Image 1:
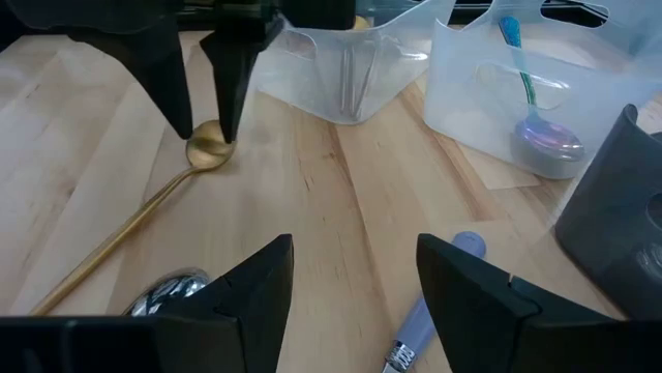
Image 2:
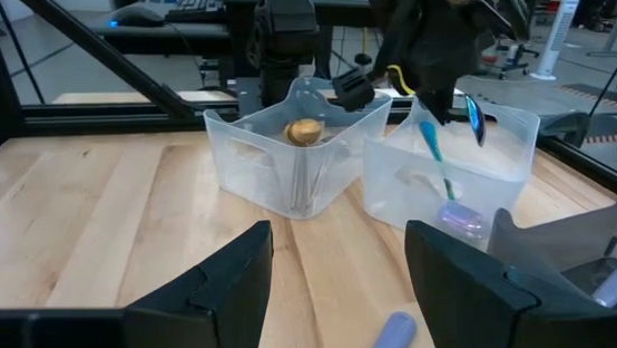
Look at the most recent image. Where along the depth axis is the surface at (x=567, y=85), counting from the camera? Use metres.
3.697 m
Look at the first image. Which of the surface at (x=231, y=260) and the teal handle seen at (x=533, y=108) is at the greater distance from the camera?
The teal handle seen at (x=533, y=108)
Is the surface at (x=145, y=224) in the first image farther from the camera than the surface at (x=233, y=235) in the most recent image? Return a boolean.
False
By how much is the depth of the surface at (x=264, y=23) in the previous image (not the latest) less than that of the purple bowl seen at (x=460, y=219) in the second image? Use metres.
0.131 m
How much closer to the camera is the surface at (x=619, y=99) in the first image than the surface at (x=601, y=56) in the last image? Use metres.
4.243 m
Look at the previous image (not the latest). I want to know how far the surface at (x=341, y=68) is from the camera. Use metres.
0.242 m
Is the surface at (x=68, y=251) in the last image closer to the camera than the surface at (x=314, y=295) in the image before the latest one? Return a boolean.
False
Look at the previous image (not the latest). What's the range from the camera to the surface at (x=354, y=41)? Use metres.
0.223 m
